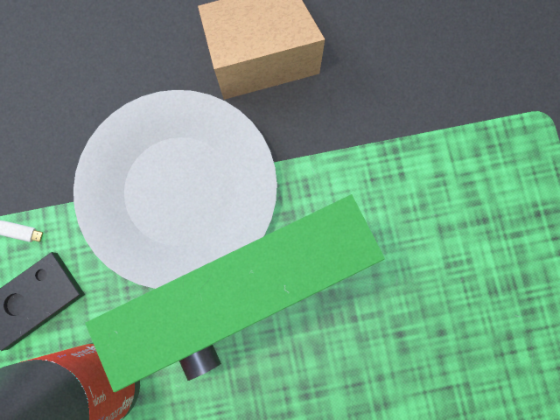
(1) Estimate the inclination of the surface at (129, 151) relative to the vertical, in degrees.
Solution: 63
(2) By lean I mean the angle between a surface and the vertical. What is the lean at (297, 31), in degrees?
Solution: 56
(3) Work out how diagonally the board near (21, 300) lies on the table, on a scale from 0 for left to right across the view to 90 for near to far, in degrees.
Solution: 36
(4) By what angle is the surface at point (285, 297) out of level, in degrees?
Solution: 0
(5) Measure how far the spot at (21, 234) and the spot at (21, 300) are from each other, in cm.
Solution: 5.2
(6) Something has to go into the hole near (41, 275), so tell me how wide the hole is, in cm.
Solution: 0.9
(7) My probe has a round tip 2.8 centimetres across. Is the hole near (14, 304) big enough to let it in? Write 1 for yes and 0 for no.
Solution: 0
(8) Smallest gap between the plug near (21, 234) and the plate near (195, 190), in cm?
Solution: 3.8
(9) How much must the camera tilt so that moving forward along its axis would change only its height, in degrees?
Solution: 9
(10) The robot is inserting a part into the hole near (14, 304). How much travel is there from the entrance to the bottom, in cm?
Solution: 0.5
